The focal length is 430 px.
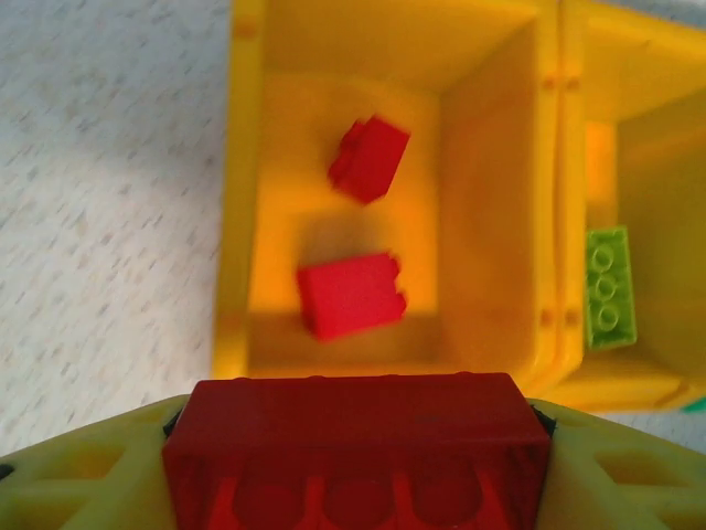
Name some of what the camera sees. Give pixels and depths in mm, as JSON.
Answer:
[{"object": "lime green brick", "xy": [609, 284], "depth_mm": 229}, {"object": "red studded plastic brick", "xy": [355, 442], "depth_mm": 67}]

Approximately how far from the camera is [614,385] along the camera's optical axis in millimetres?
205

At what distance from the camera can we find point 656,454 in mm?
68

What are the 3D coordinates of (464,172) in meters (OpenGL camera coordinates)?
(0.053, 0.043, -0.202)

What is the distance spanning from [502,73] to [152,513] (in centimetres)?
18.4

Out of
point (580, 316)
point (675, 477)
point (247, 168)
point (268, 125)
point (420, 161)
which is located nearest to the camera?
point (675, 477)

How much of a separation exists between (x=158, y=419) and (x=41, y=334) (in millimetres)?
141

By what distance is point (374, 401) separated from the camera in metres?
0.08

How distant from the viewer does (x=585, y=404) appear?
0.21m

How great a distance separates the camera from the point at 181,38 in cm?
19.8

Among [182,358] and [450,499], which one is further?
[182,358]

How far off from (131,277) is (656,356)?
10.27 inches

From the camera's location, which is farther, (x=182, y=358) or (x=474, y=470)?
(x=182, y=358)

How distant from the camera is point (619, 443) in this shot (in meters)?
0.07

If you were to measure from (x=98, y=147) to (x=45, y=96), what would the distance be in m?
0.03

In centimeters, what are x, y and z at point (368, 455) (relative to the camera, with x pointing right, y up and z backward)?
(0.3, -3.0, -6.8)

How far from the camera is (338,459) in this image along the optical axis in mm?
68

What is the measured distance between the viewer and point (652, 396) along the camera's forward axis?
21.3 cm
